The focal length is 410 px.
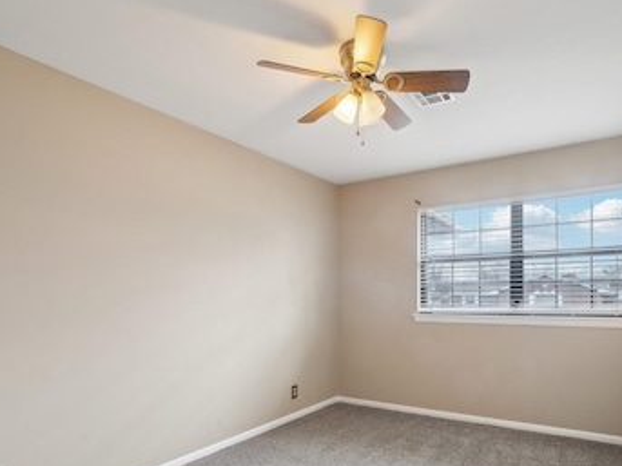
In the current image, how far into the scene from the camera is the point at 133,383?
2.70 meters

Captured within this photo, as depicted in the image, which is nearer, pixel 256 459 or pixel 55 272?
pixel 55 272

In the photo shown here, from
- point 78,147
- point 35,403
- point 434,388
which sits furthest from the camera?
point 434,388

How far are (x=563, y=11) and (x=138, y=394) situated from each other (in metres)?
3.16

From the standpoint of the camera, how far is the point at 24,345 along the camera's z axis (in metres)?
2.28

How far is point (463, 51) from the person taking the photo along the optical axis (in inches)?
87.6

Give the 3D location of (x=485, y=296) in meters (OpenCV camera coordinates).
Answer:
(1.67, 0.62, 3.72)

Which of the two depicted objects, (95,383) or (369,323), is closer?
(95,383)

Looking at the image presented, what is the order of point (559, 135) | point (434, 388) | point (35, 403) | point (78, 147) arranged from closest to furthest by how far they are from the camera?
1. point (35, 403)
2. point (78, 147)
3. point (559, 135)
4. point (434, 388)

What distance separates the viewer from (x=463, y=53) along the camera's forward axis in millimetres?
2241

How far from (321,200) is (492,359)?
234 centimetres

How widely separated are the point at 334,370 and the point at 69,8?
3626mm

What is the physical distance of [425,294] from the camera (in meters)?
4.04

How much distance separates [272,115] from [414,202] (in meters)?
1.78

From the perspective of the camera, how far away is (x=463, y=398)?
11.7 ft

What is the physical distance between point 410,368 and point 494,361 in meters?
0.83

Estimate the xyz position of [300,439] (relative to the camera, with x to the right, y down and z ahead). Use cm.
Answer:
(-8, 176, 327)

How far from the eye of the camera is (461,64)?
2331mm

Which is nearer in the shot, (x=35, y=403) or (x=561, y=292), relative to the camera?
(x=35, y=403)

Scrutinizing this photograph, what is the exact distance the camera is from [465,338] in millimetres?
3657

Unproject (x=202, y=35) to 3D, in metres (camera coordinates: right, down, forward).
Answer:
(-0.51, -0.93, 2.24)

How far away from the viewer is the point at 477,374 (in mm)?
3527

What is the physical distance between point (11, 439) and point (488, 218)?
3.82m
